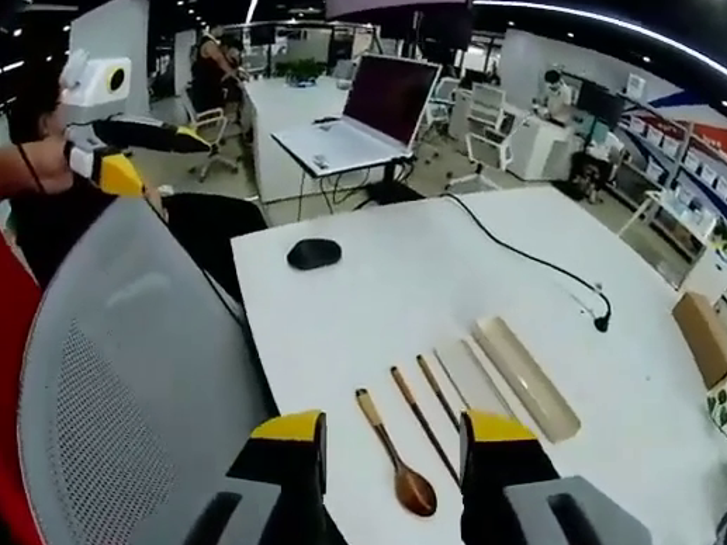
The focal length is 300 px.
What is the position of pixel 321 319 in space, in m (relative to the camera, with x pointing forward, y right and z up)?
(0.453, -0.065, -0.072)

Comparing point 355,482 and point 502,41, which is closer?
point 355,482

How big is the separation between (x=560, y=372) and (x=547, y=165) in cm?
409.0

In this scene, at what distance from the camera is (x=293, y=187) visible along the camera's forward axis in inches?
90.25

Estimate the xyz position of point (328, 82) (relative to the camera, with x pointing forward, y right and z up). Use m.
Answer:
(2.957, -0.449, 2.226)

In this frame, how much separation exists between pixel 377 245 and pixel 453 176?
103.78 inches

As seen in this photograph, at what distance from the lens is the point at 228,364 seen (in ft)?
1.208

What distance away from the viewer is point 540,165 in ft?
10.904

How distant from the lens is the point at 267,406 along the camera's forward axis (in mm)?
388

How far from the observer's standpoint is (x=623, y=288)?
0.577 metres

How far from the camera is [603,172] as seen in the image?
304.9 cm

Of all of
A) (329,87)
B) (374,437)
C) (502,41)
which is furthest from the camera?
(502,41)

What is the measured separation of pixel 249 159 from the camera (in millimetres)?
2951

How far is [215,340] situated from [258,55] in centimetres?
474.4

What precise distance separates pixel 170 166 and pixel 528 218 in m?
3.678

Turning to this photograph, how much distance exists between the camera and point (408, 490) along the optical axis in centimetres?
26.2

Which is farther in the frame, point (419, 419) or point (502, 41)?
point (502, 41)

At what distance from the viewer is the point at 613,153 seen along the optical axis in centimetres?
304.6

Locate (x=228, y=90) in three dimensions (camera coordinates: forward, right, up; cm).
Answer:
(324.6, -190.6, 250.9)

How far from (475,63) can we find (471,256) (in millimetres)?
6332

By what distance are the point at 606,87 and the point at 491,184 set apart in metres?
4.517

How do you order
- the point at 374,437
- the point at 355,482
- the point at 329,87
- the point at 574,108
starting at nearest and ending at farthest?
the point at 355,482, the point at 374,437, the point at 329,87, the point at 574,108

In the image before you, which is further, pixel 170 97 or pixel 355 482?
pixel 170 97
